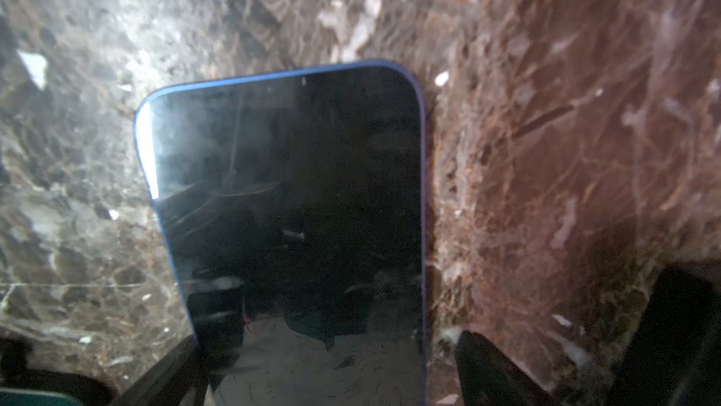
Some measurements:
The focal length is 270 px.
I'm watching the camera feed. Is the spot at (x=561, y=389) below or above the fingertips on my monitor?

below

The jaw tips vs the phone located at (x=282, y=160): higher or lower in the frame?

lower

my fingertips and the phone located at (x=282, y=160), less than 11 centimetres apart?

yes

